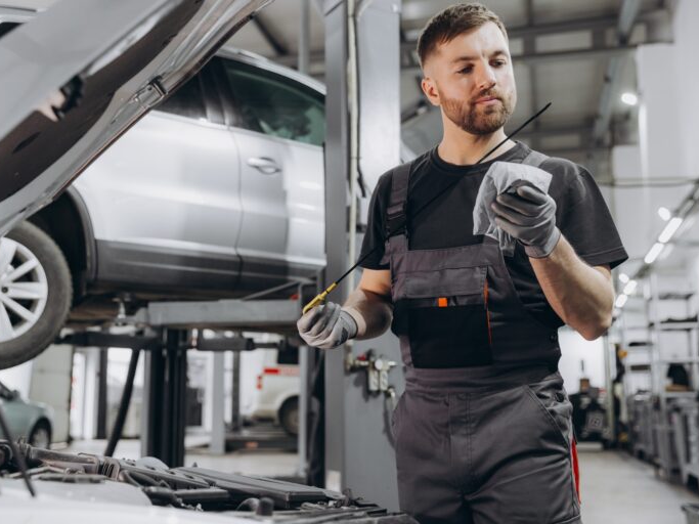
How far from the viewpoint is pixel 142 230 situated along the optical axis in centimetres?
335

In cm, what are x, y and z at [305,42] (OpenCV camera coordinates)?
(-39, -195, 695)

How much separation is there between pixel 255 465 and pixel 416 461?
746 centimetres

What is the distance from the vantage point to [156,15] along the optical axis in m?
1.09

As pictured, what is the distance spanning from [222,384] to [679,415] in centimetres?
527

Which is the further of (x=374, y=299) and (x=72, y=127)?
(x=374, y=299)

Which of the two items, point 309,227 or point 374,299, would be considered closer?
point 374,299

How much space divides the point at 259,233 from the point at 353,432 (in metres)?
1.11

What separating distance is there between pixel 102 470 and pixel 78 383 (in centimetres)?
1222

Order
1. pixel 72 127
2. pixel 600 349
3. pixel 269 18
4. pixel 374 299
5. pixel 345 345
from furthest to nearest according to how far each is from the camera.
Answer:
pixel 600 349 > pixel 269 18 > pixel 345 345 > pixel 374 299 > pixel 72 127

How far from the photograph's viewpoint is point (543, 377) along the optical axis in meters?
1.49

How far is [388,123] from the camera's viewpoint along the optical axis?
133 inches

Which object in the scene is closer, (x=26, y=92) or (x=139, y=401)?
(x=26, y=92)

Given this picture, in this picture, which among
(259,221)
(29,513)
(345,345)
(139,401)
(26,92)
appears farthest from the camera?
(139,401)

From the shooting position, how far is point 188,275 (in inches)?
137

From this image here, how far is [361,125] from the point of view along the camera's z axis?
3309mm

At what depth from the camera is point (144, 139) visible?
3405 mm

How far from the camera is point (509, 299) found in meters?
1.50

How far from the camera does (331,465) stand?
3124 mm

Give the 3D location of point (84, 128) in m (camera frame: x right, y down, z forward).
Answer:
(-0.50, -0.25, 1.47)

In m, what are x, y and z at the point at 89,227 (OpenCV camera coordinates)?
(-1.07, -0.14, 3.22)

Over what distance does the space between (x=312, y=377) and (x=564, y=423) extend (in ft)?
9.34

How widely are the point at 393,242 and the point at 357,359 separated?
5.05 ft
